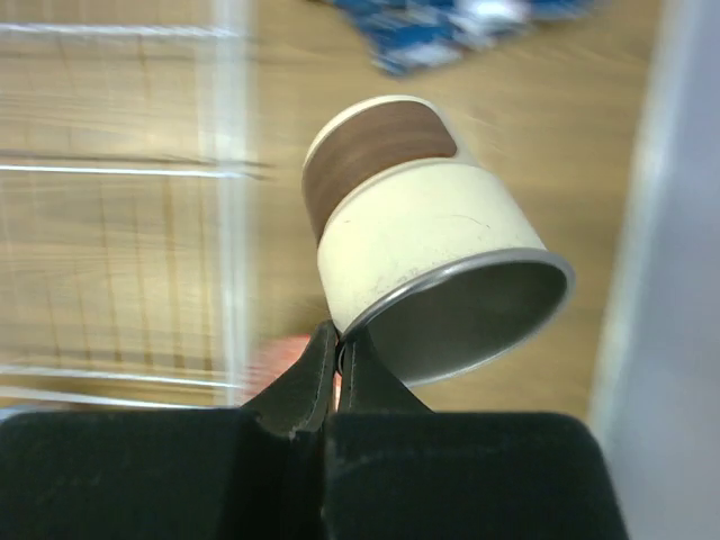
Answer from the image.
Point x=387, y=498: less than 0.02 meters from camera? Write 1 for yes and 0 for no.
0
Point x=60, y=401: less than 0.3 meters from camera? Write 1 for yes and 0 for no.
0
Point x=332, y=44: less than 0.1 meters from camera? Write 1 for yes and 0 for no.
0
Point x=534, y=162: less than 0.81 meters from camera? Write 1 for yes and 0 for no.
1
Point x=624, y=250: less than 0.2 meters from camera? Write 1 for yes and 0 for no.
0
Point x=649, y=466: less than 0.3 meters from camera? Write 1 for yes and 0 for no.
0
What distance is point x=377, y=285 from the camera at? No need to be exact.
Point x=377, y=285 sits about 0.12 meters away.
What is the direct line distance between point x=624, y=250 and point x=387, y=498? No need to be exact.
Looks like 0.40 meters.
